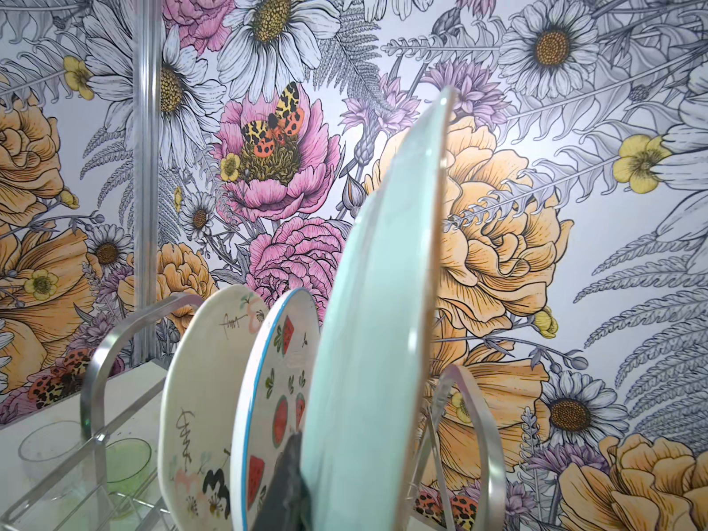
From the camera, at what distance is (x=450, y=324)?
548 mm

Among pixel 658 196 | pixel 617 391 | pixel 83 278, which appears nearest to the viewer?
pixel 658 196

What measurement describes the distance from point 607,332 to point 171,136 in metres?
0.956

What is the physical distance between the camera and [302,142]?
608mm

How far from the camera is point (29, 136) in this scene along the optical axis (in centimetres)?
52.7

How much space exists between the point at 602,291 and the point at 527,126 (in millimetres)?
250

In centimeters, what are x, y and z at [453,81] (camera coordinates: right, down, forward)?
(15.4, -27.2, 50.8)

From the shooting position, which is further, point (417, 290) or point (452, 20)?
point (452, 20)

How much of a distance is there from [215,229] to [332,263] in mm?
324

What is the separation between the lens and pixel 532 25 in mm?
467

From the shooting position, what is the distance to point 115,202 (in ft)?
2.282

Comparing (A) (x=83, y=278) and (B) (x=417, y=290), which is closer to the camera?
(B) (x=417, y=290)

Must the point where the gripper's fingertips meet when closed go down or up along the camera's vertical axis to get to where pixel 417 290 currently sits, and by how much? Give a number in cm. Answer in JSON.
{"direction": "up", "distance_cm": 5.0}

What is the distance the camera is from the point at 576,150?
1.523 feet

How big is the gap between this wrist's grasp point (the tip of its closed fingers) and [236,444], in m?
0.100

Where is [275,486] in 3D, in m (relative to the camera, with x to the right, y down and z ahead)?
(-0.019, 0.049, 0.067)

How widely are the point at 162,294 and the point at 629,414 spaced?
103.1 centimetres

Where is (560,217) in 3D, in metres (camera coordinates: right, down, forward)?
(0.301, -0.064, 0.478)

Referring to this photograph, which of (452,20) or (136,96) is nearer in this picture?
(452,20)

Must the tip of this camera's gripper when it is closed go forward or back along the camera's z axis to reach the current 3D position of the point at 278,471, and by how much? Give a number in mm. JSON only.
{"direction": "back", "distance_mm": 19}

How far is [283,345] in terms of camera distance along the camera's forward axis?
0.255 m

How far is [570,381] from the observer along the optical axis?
496mm

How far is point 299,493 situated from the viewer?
0.066 meters

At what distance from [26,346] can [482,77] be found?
1.013 metres

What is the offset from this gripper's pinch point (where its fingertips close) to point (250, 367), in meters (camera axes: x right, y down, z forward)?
(-0.056, 0.006, 0.090)

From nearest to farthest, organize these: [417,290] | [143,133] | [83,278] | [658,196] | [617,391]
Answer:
[417,290], [658,196], [617,391], [83,278], [143,133]

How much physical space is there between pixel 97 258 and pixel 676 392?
44.14 inches
